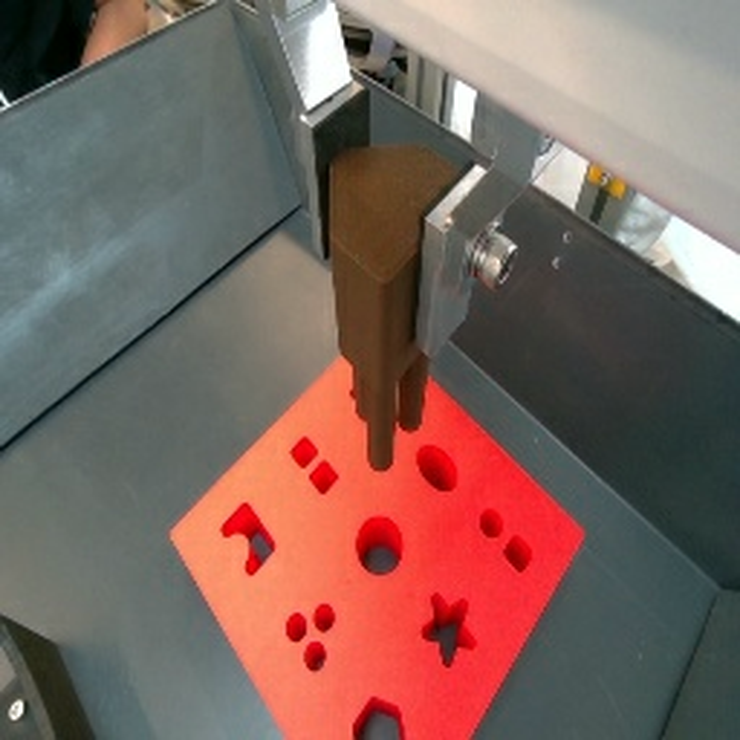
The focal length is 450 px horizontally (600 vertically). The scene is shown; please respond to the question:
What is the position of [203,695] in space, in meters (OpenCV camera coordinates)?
(-0.122, 0.189, 0.346)

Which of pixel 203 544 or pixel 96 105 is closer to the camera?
pixel 203 544

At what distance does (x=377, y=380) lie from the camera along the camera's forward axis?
147 mm

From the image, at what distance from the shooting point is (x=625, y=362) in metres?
0.35

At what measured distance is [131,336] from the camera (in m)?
0.50

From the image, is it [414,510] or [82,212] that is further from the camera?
[82,212]

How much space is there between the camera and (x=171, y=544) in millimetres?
400

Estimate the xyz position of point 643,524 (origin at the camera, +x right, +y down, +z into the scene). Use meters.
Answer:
(0.251, 0.104, 0.399)

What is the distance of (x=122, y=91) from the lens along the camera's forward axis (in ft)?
1.57

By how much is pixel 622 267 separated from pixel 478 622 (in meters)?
0.21

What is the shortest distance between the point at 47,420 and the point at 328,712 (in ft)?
1.21

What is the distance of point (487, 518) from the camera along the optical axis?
0.36m

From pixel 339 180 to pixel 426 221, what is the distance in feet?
0.11

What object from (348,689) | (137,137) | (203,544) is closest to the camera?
(348,689)

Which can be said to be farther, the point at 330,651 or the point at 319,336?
the point at 319,336

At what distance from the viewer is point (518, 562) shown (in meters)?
0.36

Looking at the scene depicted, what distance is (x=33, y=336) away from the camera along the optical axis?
45.6 cm

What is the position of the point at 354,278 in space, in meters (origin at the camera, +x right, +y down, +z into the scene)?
(-0.002, -0.019, 0.126)

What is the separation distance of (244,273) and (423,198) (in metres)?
0.46

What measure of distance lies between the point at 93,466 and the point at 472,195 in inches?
17.56

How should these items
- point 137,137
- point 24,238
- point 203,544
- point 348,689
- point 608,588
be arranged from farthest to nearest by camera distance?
point 137,137 → point 24,238 → point 608,588 → point 203,544 → point 348,689

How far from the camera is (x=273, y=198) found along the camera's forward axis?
578 millimetres

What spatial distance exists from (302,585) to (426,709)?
10.6 cm
